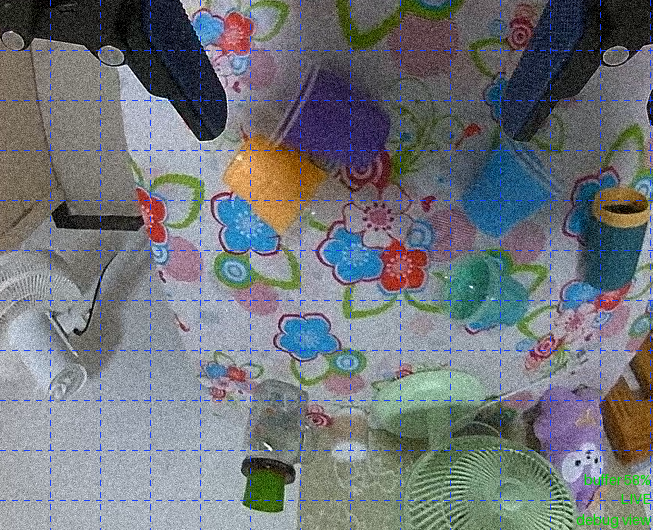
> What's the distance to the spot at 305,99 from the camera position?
roughly 9.8 inches
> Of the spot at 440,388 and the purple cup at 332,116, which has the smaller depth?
the purple cup at 332,116
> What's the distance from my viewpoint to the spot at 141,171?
roughly 14.3 inches
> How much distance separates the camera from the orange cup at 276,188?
roughly 11.8 inches
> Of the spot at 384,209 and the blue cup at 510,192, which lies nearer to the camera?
the blue cup at 510,192
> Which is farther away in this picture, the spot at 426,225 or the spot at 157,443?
the spot at 157,443
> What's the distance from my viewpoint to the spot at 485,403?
roughly 22.2 inches
